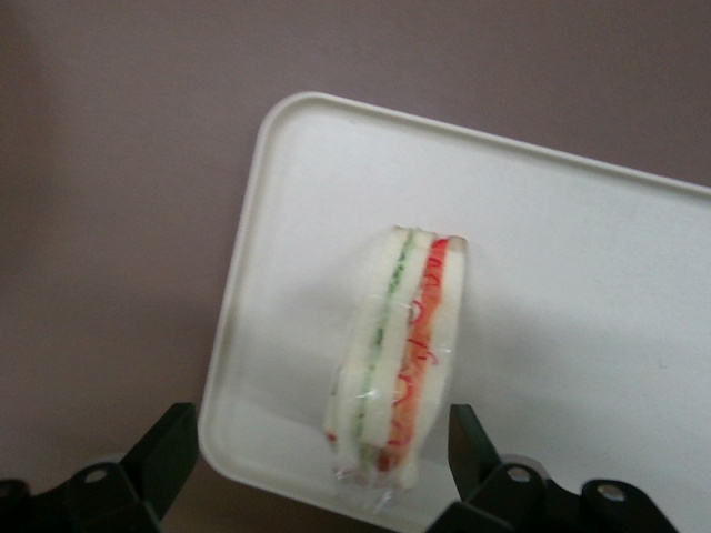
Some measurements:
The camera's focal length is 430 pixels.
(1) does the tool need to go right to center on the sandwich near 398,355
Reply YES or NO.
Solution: YES
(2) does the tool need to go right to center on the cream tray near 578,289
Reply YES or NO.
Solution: YES
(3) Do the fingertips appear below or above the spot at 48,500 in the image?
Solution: above
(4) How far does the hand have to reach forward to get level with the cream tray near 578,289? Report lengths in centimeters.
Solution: about 10.7 cm
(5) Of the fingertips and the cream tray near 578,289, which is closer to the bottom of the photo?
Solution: the fingertips
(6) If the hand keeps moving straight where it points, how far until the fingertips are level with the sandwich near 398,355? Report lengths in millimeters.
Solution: about 47 mm
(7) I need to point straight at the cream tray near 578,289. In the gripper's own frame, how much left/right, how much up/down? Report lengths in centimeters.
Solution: right 14.9 cm; up 2.4 cm
